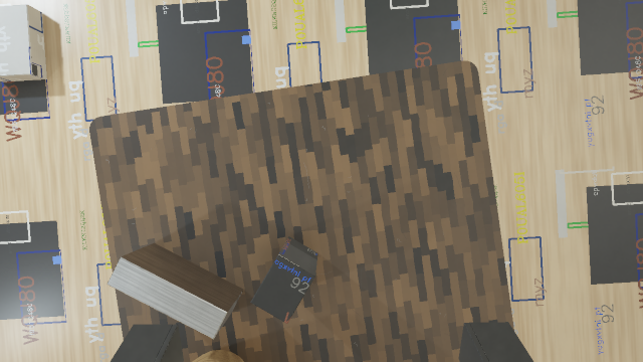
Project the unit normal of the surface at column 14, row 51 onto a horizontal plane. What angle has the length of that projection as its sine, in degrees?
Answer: 0
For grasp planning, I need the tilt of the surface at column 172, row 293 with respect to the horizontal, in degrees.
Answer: 0
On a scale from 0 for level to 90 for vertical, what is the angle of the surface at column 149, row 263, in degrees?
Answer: 90
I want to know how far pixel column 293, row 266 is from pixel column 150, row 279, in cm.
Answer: 12.5
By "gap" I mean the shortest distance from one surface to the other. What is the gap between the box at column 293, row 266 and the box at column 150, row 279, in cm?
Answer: 2.8
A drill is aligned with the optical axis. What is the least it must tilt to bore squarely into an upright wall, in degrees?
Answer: 88
